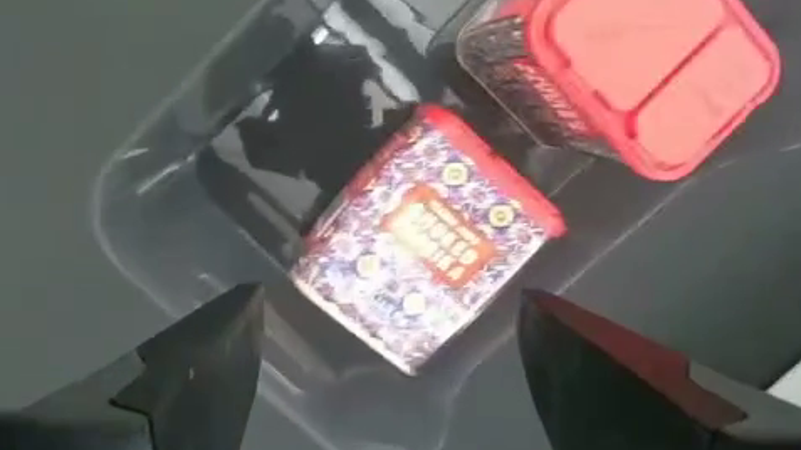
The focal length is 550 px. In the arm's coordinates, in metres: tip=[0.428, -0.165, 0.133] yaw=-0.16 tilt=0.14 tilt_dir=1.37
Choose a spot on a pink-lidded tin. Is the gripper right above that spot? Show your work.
Pink-lidded tin: at (437, 224)
Going straight down, the gripper lands at: (375, 213)
Offset right in the image ~ 0.021 m
Offset up in the image ~ -0.003 m
Image right, in the arm's axes = (cos(yaw), sin(yaw)) = (cos(-0.16), sin(-0.16)) = (0.987, -0.159)
Image up, in the arm's axes = (-sin(yaw), cos(yaw)) = (0.159, 0.987)
Move = offset right * image right + offset up * image up = 0.021 * (0.987, -0.159) + (-0.003) * (0.159, 0.987) = (0.020, -0.006) m
Goal = tip + move = (0.428, -0.165) + (0.020, -0.006) = (0.448, -0.171) m
Distance to move = sqrt(0.020**2 + (-0.006)**2) = 0.021 m
Lined up (within 0.02 m)? 0.021 >= 0.02, so no
